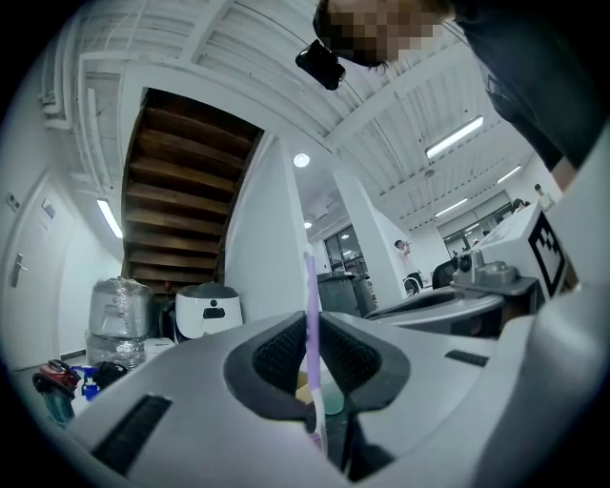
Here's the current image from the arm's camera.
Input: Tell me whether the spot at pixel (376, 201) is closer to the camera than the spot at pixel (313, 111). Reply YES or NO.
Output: NO
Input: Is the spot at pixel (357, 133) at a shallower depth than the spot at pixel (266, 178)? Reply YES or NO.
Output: NO
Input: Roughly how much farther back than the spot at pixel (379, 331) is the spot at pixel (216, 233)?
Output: roughly 4.9 feet
